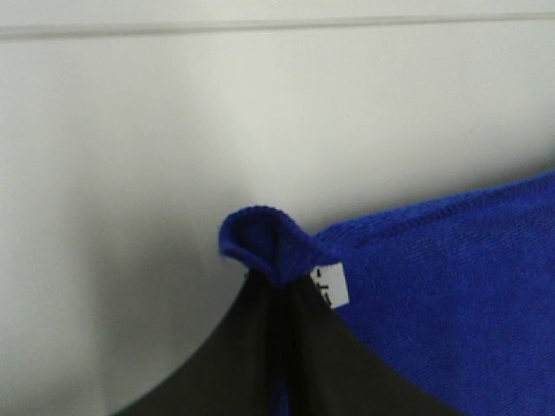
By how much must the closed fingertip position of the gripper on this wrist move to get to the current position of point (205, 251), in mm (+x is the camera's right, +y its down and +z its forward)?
(-25, -9, 31)

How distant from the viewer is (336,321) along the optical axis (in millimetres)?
89

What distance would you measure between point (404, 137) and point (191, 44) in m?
0.100

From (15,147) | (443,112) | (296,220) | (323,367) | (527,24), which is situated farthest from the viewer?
(527,24)

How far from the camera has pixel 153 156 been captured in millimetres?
154

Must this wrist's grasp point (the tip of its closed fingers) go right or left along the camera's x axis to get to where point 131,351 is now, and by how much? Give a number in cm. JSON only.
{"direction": "left", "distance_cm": 4.6}

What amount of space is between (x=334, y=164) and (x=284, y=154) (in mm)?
22

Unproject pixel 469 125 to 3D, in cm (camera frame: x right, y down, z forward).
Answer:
(9.3, -3.1, 20.7)

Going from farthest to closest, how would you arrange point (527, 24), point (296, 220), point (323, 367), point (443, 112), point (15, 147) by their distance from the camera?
point (527, 24) > point (443, 112) > point (296, 220) > point (15, 147) > point (323, 367)

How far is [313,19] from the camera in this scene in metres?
0.194

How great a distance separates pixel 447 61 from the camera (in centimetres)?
21.3

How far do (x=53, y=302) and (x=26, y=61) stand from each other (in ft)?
0.269

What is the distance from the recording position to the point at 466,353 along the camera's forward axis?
0.167 meters

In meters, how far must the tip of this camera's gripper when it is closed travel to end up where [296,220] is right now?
0.050

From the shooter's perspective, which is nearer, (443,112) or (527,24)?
(443,112)

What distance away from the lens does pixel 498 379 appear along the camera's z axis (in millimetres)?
171

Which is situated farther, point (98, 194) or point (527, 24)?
point (527, 24)

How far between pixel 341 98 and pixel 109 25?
0.318 ft

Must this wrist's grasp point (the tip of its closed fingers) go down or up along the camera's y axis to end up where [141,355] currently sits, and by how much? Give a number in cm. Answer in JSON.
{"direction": "down", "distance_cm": 2.1}

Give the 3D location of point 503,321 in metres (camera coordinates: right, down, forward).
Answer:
(0.092, 0.054, 0.175)

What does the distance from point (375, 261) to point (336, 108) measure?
69 mm

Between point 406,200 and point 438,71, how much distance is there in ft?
0.231

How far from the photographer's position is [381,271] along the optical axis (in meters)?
0.155

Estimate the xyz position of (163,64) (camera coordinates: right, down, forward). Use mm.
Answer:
(-43, -48, 164)

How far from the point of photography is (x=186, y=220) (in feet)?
0.499

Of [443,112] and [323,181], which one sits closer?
[323,181]

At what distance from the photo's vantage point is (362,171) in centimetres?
18.2
